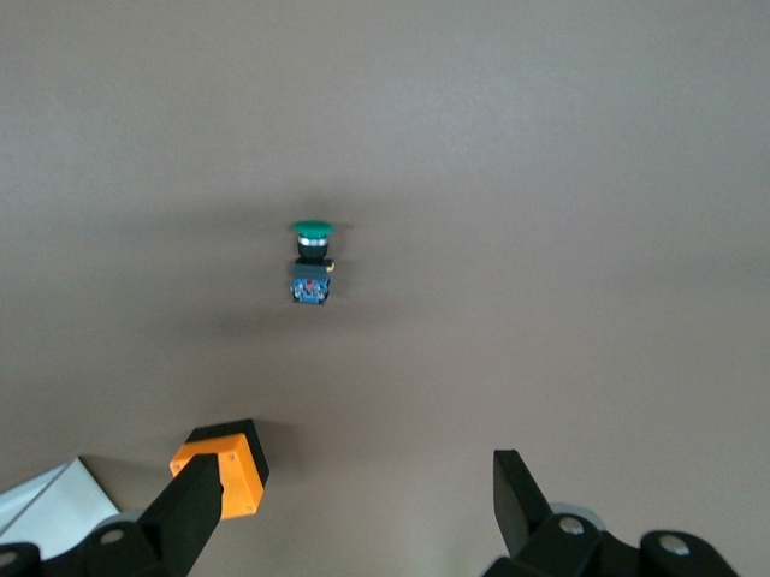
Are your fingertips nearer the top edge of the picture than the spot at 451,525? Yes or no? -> yes
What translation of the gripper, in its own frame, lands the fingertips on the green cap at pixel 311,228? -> left 5.8 centimeters, up 8.5 centimeters, forward 28.5 centimeters
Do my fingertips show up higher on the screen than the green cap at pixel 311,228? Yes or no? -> no
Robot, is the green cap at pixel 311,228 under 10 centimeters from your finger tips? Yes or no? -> no
